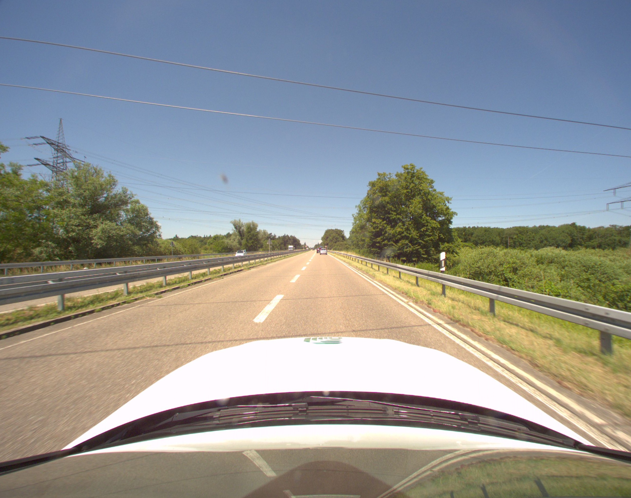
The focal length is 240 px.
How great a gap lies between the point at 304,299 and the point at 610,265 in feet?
70.6

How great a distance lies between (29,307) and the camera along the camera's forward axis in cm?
680

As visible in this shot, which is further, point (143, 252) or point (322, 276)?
point (143, 252)

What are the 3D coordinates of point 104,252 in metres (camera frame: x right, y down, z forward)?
(-28.51, 0.57, 31.27)

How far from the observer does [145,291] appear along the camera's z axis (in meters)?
8.49

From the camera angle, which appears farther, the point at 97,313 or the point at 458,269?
the point at 458,269

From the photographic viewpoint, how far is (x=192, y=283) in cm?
1049

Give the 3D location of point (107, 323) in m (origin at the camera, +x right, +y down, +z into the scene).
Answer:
(-4.54, 1.59, 5.06)

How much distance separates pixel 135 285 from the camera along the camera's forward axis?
35.6 feet

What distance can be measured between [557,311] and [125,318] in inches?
328

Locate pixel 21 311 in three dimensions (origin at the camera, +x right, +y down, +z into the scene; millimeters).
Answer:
(-7340, 1552, 5807)

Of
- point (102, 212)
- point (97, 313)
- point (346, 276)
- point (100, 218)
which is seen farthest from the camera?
point (102, 212)

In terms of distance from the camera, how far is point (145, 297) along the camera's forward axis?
7598 mm

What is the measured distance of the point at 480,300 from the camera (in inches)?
275

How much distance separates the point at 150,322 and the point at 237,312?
179 centimetres

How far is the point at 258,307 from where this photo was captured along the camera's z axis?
20.3ft

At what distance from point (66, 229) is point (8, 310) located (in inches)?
1113

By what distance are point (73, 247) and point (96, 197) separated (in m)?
6.83

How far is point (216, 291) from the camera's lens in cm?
876

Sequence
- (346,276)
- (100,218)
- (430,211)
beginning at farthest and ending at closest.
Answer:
(100,218) > (430,211) > (346,276)

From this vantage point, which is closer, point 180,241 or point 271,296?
point 271,296

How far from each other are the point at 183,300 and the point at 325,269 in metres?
10.7

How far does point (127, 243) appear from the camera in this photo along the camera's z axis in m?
35.9
